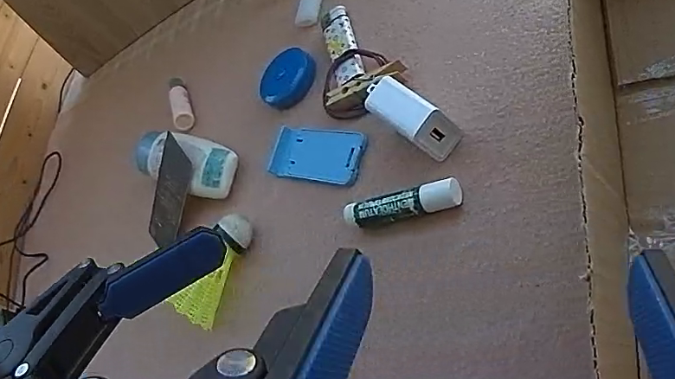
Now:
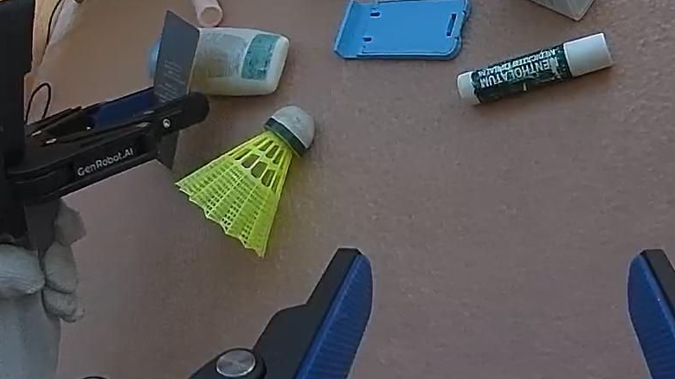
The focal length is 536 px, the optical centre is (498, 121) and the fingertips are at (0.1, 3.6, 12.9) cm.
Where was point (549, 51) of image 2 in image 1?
[408, 192]
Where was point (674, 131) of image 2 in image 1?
[499, 265]
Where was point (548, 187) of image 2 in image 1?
[402, 301]
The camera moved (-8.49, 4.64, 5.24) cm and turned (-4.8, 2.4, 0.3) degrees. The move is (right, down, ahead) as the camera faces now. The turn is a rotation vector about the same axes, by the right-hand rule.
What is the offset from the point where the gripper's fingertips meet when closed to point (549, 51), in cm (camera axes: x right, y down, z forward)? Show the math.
Match in image 1: (408, 192)
Lens distortion: small
With the camera's turn undone = (408, 192) rotated by (4.8, -2.4, -0.3) degrees = (386, 148)
Shift in x = 386 - 549 = -163 px
Pixels from centre = 386 - 498 = -112 px
Depth = (focal length · move right - pixels from centre · move ahead) / shift = (536 · (-8.49) - (-112) · 5.24) / (-163) = (-4550.64 - (-586.88)) / (-163) = -3963.76 / (-163) = 24.3 cm
Right of the camera = (x - centre x) · depth / focal length = (549 - 498) · 24.3 / 536 = 2.3 cm
Down from the camera = (y - centre y) · depth / focal length = (51 - 121) · 24.3 / 536 = -3.2 cm
Offset = (right, down, depth) - fingertips = (2.3, -3.2, 24.3) - (0.1, 3.6, 12.9) = (2.2, -6.8, 11.4) cm
Between the fingers? no
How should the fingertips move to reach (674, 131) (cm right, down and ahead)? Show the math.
Match in image 1: (499, 265)
Lens distortion: small
With the camera's turn undone = (499, 265) rotated by (4.8, -2.4, -0.3) degrees = (477, 218)
Shift in x = 477 - 674 = -197 px
Pixels from centre = 477 - 498 = -21 px
Depth = (focal length · move right - pixels from centre · move ahead) / shift = (536 · (-8.49) - (-21) · 5.24) / (-197) = (-4550.64 - (-110.04)) / (-197) = -4440.6 / (-197) = 22.5 cm
Right of the camera ≈ 7.7 cm
Down from the camera ≈ 0.5 cm
Offset = (right, down, depth) - fingertips = (7.7, 0.5, 22.5) - (0.1, 3.6, 12.9) = (7.6, -3.1, 9.6) cm
Between the fingers? no
